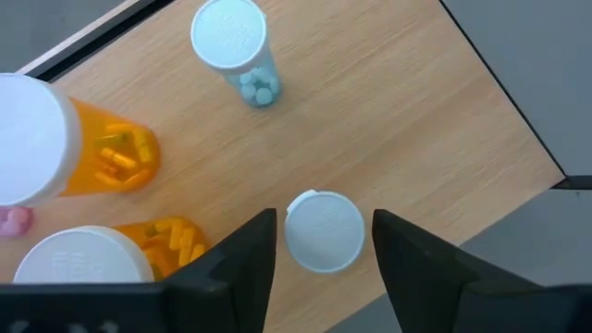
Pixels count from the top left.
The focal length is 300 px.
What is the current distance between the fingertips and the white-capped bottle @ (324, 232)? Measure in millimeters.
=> I'd put it at 14 millimeters.
